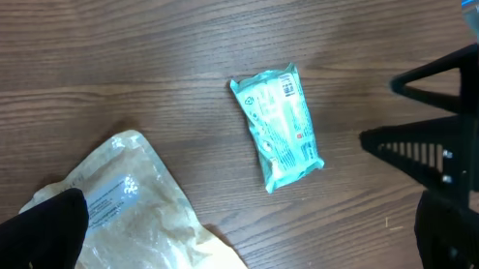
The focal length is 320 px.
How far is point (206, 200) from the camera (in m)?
0.360
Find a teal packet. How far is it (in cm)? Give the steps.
Position in the image: (269, 93)
Edges: (261, 73), (298, 179)
Apparent size = sqrt((298 - 261)^2 + (179 - 73)^2) = 112 px
Actual size: about 12.6 cm
Distance from the camera = focal length * actual size / apparent size = 320 * 12.6 / 112 = 36.0 cm
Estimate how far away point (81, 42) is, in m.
0.328
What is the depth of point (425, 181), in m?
0.223
